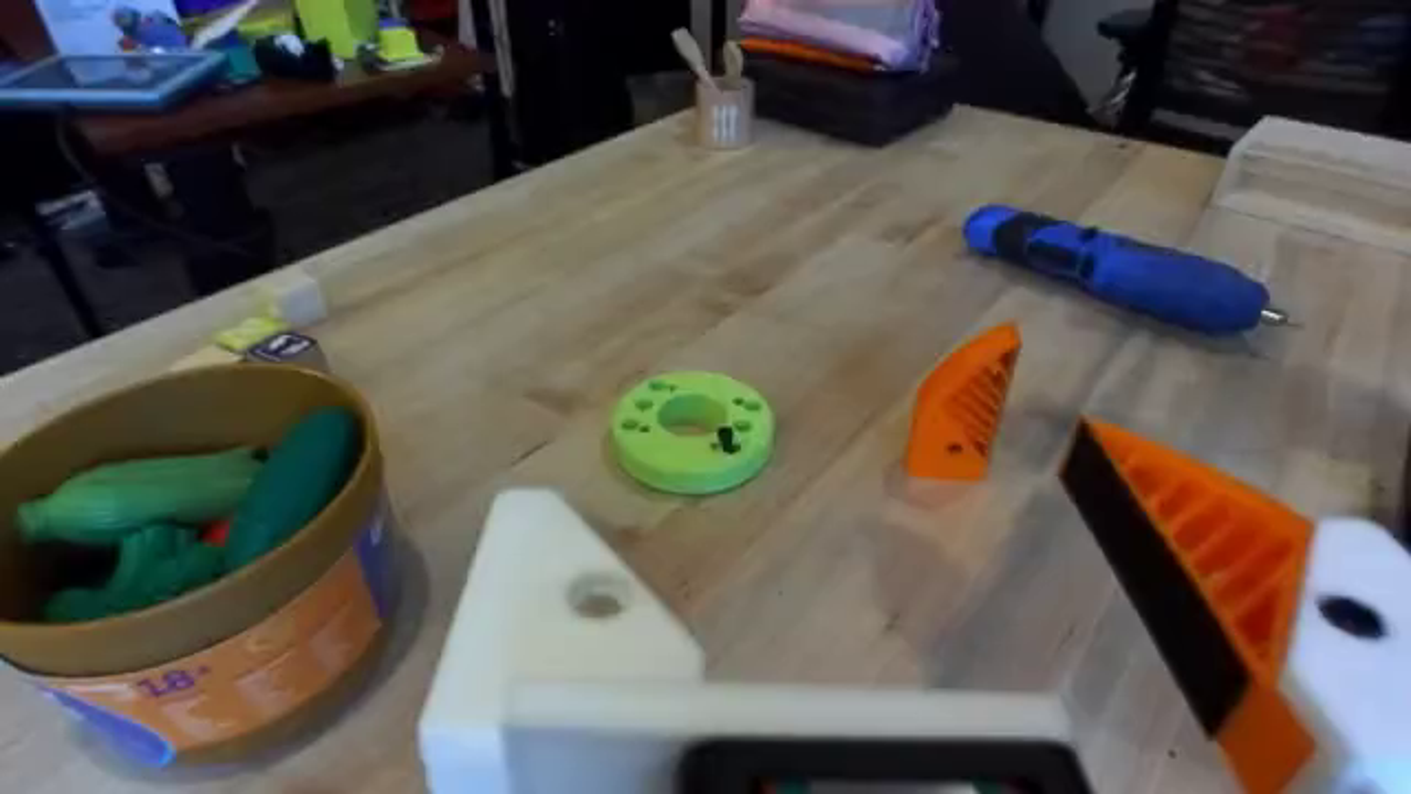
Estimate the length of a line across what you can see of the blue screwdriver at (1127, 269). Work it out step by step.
Physical size ≈ 4.5 cm
Edges: (1117, 303), (1137, 240)
Apparent size = sqrt((1137 - 1117)^2 + (303 - 240)^2) = 66 px
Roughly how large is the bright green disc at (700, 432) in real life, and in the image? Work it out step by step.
Physical size ≈ 8.8 cm
Edges: (611, 432), (772, 432)
Apparent size = 772 - 611 = 161 px
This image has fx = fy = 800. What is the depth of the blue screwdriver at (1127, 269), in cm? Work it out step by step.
Distance from the camera = focal length * physical size / apparent size = 800 * 4.5 / 66 = 54.5 cm
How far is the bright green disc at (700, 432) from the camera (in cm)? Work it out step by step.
Distance from the camera = focal length * physical size / apparent size = 800 * 8.8 / 161 = 43.7 cm
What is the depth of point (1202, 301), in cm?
52.9
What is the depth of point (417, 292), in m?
0.603
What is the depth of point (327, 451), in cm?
31.4
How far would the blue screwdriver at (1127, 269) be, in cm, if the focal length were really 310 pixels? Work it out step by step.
Distance from the camera = focal length * physical size / apparent size = 310 * 4.5 / 66 = 21.1 cm
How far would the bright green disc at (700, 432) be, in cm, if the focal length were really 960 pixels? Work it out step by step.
Distance from the camera = focal length * physical size / apparent size = 960 * 8.8 / 161 = 52.5 cm
